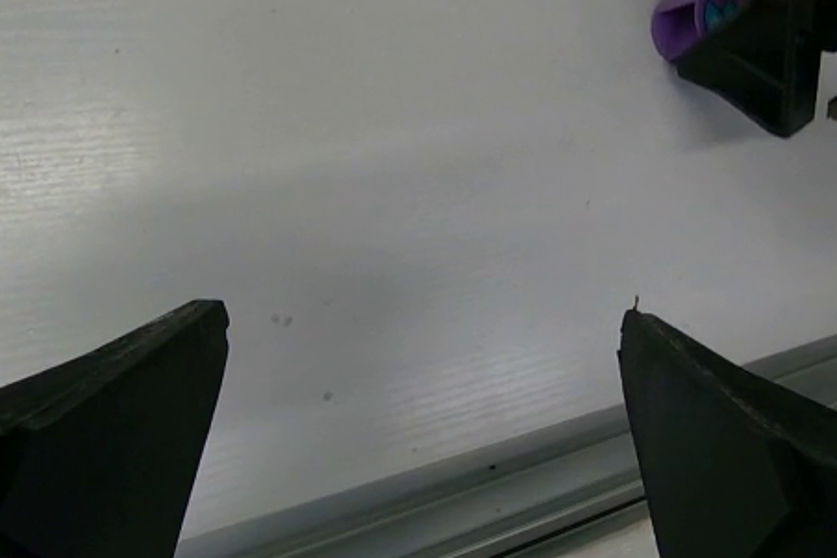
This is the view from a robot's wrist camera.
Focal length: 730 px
To get the purple lego at 693,12 out of the picture by the longest sideways route, do I slide it right or left? -> left
If an object at the centre and the purple lego at 693,12 were listed from left to right, would the purple lego at 693,12 be listed before or after the centre object? -> after
